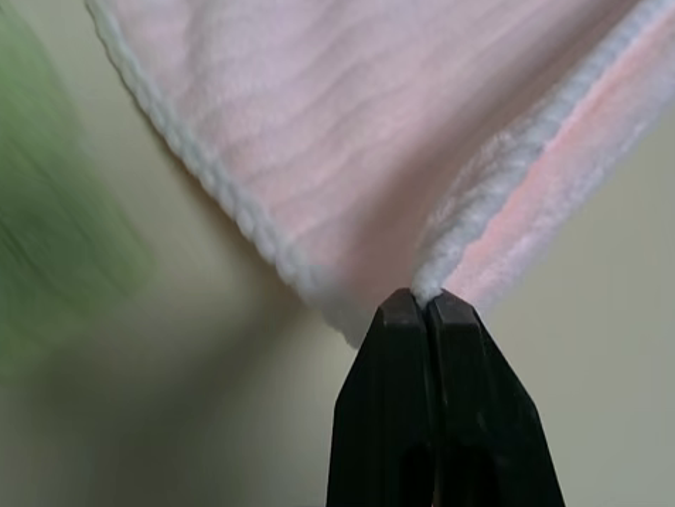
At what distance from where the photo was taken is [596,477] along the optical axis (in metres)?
0.213

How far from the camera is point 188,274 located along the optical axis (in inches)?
7.26

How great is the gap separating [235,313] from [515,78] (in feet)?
0.411

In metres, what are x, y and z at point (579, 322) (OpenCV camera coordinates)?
(0.100, 0.029, 0.224)

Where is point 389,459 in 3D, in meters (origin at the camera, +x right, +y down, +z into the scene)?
(0.007, 0.027, 0.073)

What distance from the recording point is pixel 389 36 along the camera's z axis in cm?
19.9

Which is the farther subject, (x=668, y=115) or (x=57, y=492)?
(x=668, y=115)

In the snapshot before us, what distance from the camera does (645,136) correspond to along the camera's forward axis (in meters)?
0.254

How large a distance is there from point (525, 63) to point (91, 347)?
0.172 metres

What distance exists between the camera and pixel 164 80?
7.45 inches

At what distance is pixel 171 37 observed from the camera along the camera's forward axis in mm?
194

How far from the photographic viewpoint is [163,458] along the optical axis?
0.172 m

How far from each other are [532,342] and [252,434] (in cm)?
11.3

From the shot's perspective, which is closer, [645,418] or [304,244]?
[304,244]

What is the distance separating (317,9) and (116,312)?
0.414 feet

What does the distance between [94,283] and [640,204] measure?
22.7 cm

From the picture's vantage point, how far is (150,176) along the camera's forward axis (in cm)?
18.7

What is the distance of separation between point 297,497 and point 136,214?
10.5cm

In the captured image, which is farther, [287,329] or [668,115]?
[668,115]

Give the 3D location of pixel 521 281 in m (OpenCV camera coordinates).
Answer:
(0.074, 0.011, 0.219)

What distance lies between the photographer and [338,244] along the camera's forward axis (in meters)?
0.159
